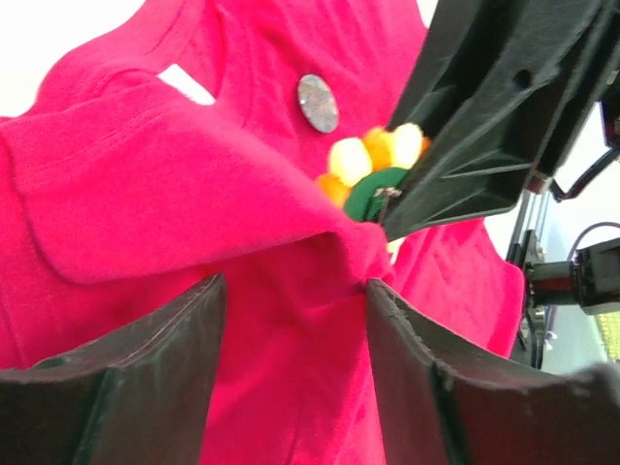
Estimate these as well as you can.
Is the spot at x=354, y=118 nearer the camera than the spot at x=98, y=77, or is it the reverse?

The spot at x=98, y=77

Distance from camera to the spot at x=79, y=302: does it exceed 200 mm?

No

Is the spot at x=89, y=204 less than 370 mm out from the lens?

Yes

In this picture, how far from the camera is the spot at x=432, y=197?

Approx. 174 mm

